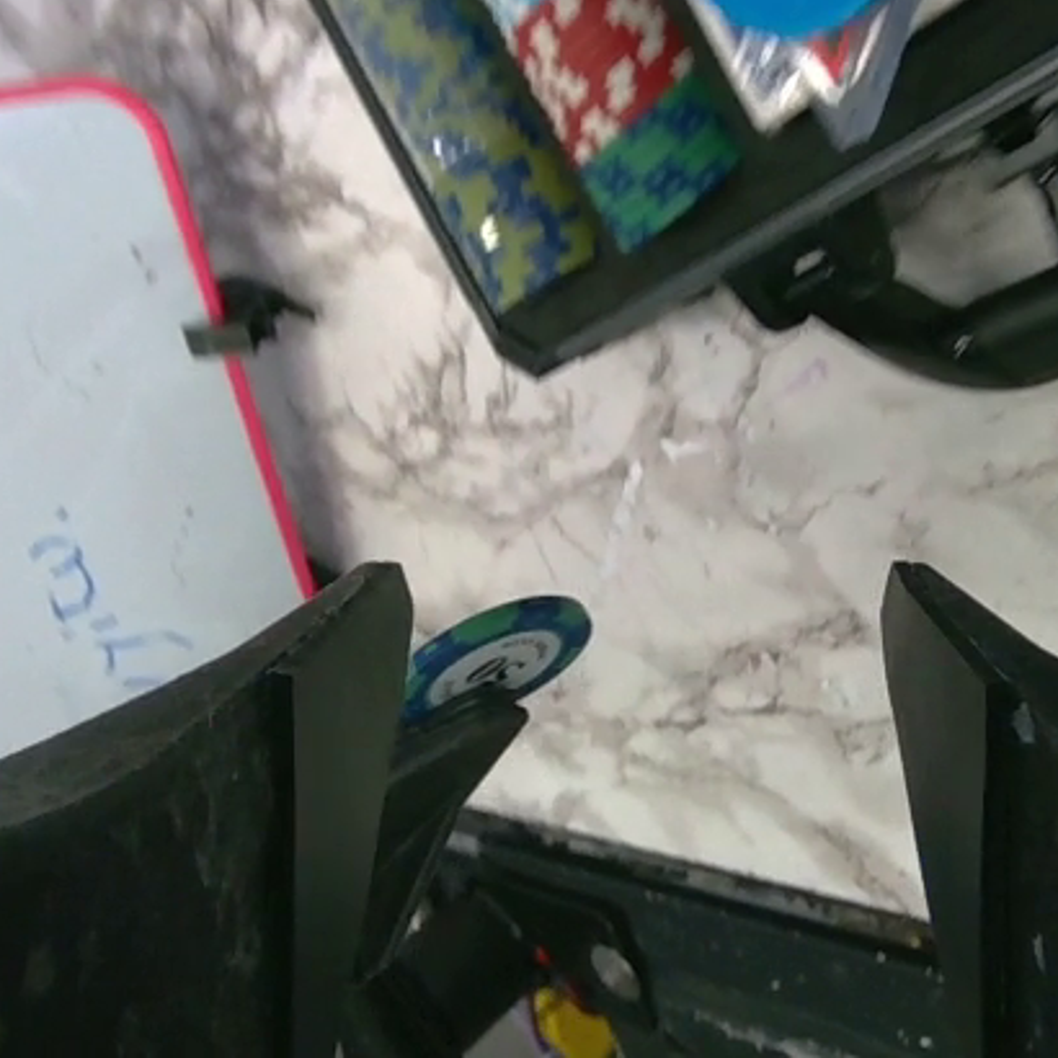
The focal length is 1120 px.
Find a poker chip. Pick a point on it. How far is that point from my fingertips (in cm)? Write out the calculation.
Where the fingertips would meet: pixel (650, 587), depth: about 14.9 cm
Poker chip: pixel (605, 52), depth: about 22.9 cm
Ahead = object depth - fingertip depth = 22.9 - 14.9 = 8.0 cm
Right of the fingertips: about -1.2 cm
Down from the fingertips: about -9.9 cm
Distance = sqrt(ahead^2 + right^2 + down^2) = sqrt(8.0^2 + (-1.2)^2 + (-9.9)^2) = 12.8 cm
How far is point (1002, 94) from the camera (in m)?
0.190
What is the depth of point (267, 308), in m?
0.465
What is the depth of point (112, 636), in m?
0.513
